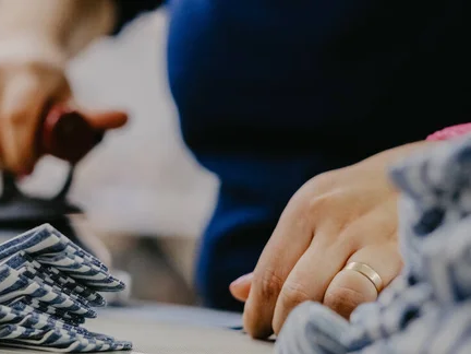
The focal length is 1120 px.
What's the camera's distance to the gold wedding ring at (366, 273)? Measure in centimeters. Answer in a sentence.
From the lens, the gold wedding ring at (366, 273) is about 56.7 cm away.
